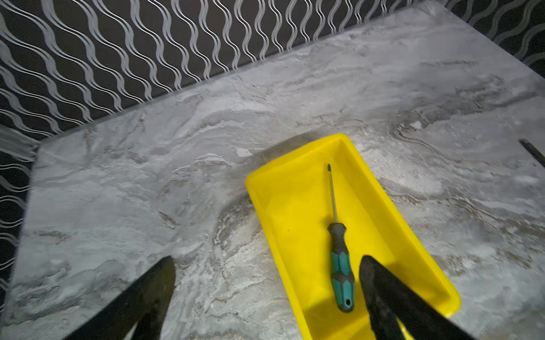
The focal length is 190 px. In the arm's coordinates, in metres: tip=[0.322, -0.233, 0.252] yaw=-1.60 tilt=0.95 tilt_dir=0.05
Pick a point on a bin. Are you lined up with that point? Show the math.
Bin: pixel (295, 206)
Where the gripper would land, going straight down: (281, 270)
Error right in the image ~ 0.024 m
Error up in the image ~ 0.096 m
Image right, in the arm's axes = (cos(yaw), sin(yaw)) = (cos(-1.60), sin(-1.60)) = (-0.029, -1.000)
Image up, in the arm's axes = (-sin(yaw), cos(yaw)) = (1.000, -0.029)
Move = error right * image right + error up * image up = 0.024 * (-0.029, -1.000) + 0.096 * (1.000, -0.029) = (0.095, -0.027) m
Target = tip + move = (0.322, -0.233) + (0.095, -0.027) = (0.417, -0.260) m
Distance to move = sqrt(0.095**2 + (-0.027)**2) = 0.099 m
Lined up (within 0.02 m)? 0.099 >= 0.02, so no
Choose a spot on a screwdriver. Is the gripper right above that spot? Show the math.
Screwdriver: pixel (339, 259)
Where the gripper would land, going straight down: (281, 270)
Error right in the image ~ 0.084 m
Error up in the image ~ 0.013 m
Image right, in the arm's axes = (cos(yaw), sin(yaw)) = (cos(-1.60), sin(-1.60)) = (-0.029, -1.000)
Image up, in the arm's axes = (-sin(yaw), cos(yaw)) = (1.000, -0.029)
Move = error right * image right + error up * image up = 0.084 * (-0.029, -1.000) + 0.013 * (1.000, -0.029) = (0.011, -0.084) m
Target = tip + move = (0.322, -0.233) + (0.011, -0.084) = (0.333, -0.317) m
Distance to move = sqrt(0.011**2 + (-0.084)**2) = 0.085 m
Lined up (within 0.02 m)? 0.085 >= 0.02, so no
